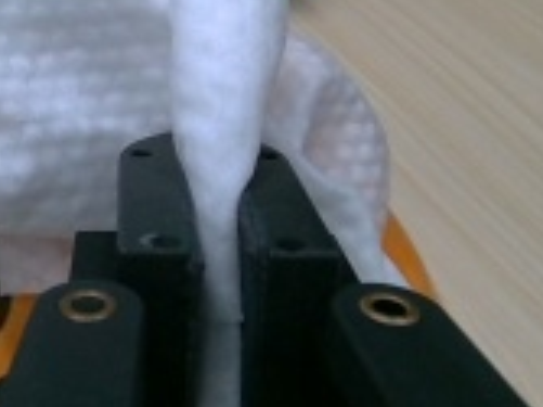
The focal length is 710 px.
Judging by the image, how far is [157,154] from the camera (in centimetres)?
9.6

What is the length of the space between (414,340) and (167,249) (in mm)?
25

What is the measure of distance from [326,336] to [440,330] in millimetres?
10

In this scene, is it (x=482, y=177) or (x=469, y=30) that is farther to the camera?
(x=469, y=30)

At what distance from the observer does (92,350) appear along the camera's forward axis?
61mm

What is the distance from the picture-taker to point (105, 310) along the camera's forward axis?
2.63 inches

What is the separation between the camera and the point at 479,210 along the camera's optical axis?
1.023ft

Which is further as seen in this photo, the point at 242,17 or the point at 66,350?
the point at 242,17

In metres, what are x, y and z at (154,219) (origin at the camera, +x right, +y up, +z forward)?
(-0.013, -0.002, 0.079)

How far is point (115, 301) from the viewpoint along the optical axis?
6.8 cm

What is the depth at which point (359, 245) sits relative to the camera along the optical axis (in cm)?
10.3

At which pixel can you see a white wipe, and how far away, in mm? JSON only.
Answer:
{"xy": [73, 76], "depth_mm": 107}

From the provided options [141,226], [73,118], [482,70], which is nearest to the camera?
[141,226]

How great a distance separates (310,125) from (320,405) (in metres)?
0.060

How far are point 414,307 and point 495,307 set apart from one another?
219 millimetres

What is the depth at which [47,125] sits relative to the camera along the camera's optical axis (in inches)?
4.33

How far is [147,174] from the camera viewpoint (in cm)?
9.1

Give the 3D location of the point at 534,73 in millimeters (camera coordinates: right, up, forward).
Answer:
(127, 65, 377)
